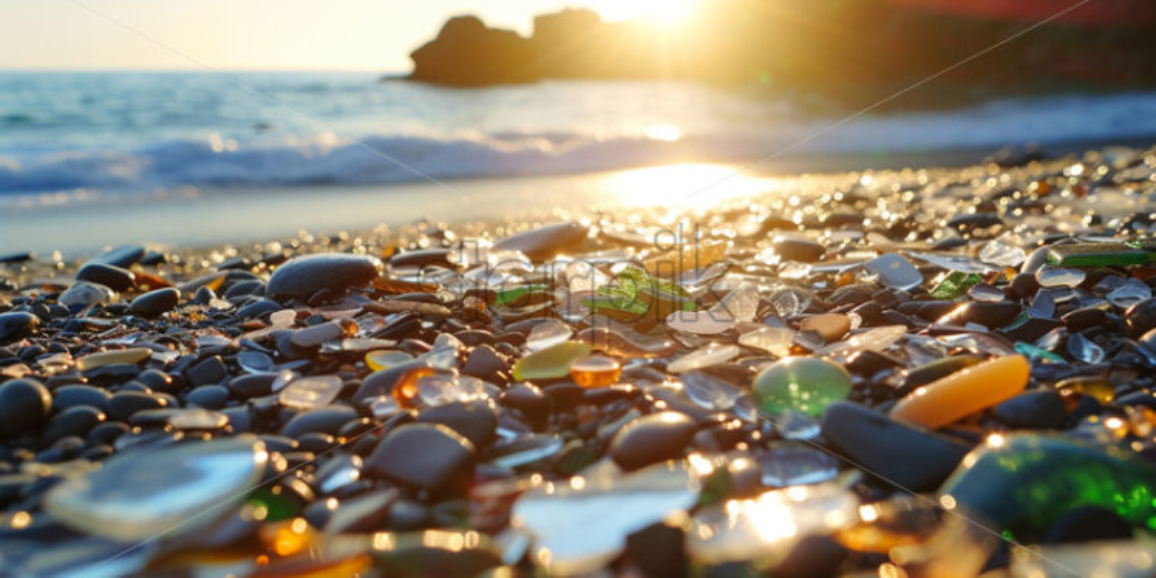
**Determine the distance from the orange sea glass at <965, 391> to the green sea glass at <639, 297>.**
12.7 cm

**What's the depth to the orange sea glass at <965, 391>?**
22.2 cm

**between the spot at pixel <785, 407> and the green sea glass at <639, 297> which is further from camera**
the green sea glass at <639, 297>

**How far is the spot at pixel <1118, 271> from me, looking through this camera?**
32.7 cm

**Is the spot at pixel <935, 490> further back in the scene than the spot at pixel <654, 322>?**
no

